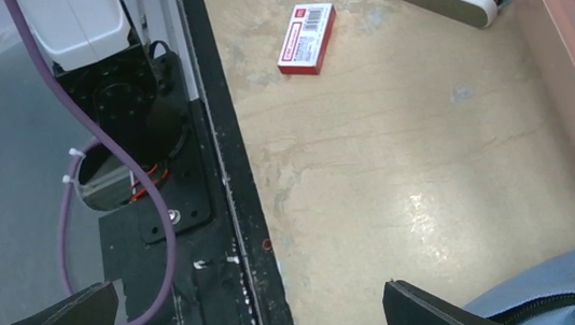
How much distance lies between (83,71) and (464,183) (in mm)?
277

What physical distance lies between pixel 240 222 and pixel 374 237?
112 millimetres

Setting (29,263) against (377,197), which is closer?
(377,197)

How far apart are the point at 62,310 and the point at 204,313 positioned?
277 millimetres

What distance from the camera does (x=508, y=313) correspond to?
212mm

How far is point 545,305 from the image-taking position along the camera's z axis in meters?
0.209

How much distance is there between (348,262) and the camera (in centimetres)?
34.9

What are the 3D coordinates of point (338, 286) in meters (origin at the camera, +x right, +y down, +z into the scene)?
(0.037, 0.091, 0.344)

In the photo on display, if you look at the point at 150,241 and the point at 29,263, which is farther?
the point at 29,263

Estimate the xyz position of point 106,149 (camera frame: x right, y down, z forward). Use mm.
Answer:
(-185, -14, 463)

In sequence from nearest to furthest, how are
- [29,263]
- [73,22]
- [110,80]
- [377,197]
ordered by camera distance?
[73,22] → [110,80] → [377,197] → [29,263]

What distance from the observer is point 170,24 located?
519mm

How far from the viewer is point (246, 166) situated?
1.354 ft

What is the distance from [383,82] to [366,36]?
5.2cm

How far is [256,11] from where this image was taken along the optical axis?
18.97 inches

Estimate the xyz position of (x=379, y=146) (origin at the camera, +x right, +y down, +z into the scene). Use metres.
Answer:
(0.072, -0.012, 0.376)

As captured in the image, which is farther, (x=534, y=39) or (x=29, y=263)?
(x=29, y=263)

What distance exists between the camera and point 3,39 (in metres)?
0.613

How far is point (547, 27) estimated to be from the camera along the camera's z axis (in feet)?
0.922

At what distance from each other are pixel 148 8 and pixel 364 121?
1.010ft

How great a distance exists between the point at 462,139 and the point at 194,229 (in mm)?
228

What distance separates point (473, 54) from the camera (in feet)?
1.248

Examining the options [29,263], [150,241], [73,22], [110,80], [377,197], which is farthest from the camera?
[29,263]
